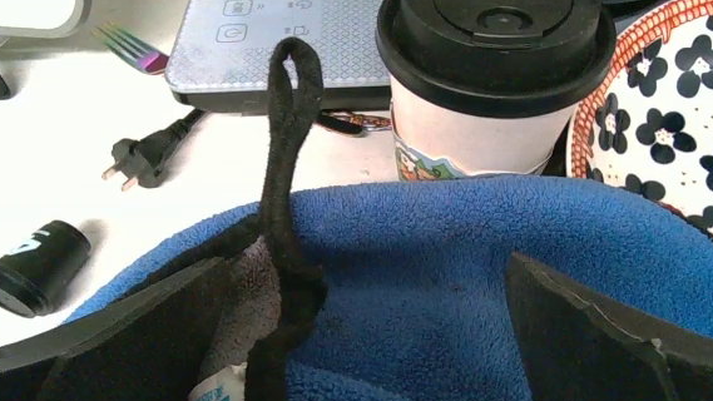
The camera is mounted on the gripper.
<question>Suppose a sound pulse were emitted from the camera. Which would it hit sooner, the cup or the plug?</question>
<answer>the cup</answer>
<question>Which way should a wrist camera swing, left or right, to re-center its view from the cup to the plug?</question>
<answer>left</answer>
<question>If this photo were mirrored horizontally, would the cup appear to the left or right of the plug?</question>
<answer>left</answer>
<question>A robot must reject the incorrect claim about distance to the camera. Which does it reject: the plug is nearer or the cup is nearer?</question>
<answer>the plug is nearer</answer>
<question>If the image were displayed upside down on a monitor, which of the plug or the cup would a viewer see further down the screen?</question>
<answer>the cup</answer>
